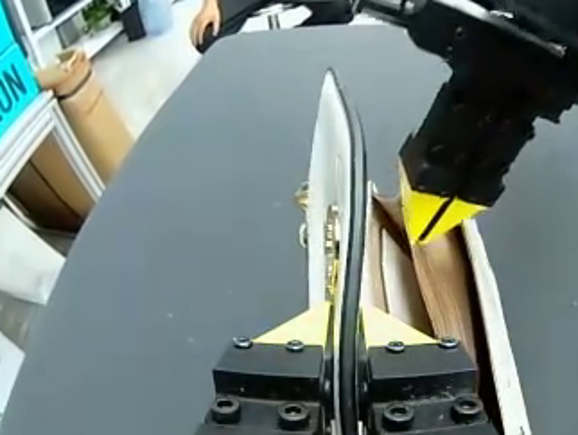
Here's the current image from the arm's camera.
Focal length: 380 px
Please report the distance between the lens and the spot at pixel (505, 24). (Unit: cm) 9cm
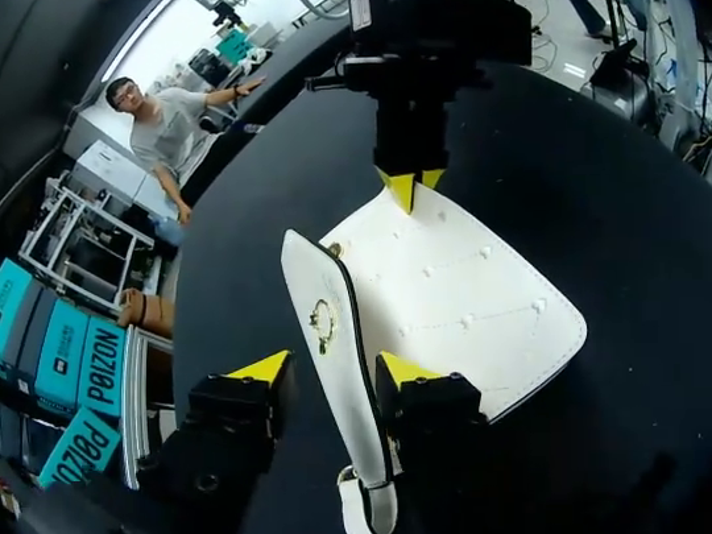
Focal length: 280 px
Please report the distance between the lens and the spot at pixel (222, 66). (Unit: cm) 320cm
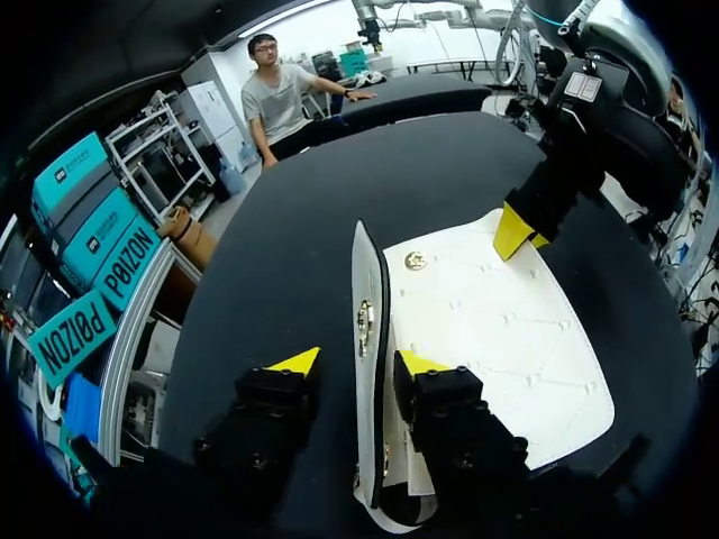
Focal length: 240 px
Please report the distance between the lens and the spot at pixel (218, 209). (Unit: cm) 303cm
